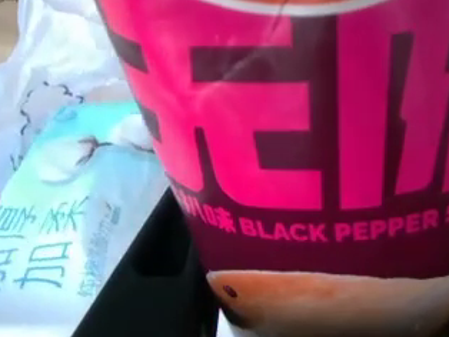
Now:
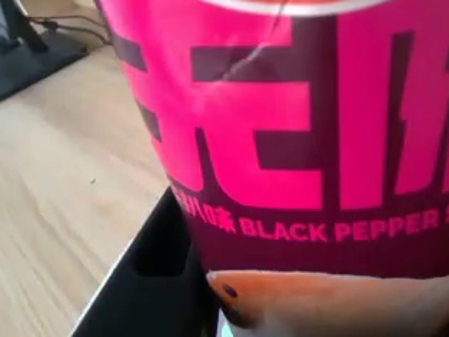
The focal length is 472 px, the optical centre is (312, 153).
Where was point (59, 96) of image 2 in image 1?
out of view
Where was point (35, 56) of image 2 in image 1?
out of view
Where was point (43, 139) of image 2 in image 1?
out of view
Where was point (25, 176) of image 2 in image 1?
out of view
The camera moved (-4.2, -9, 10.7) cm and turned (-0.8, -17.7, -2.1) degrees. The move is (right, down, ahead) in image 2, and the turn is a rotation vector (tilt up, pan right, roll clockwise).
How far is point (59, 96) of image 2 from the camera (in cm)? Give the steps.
Match in image 1: out of view, so can't triangulate
Depth ≈ 71.7 cm
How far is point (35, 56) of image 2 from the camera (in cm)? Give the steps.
Match in image 1: out of view, so can't triangulate
Depth ≈ 84.5 cm
